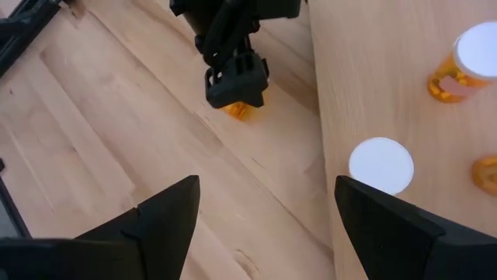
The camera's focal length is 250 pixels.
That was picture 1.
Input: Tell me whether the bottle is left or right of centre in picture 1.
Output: right
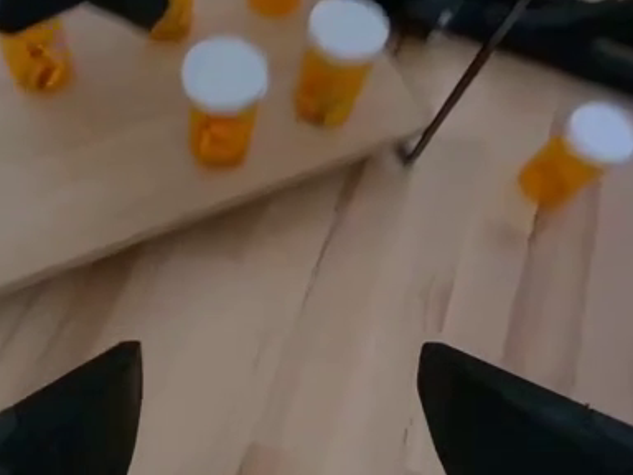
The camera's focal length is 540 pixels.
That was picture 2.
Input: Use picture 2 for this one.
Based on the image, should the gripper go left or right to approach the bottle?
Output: right
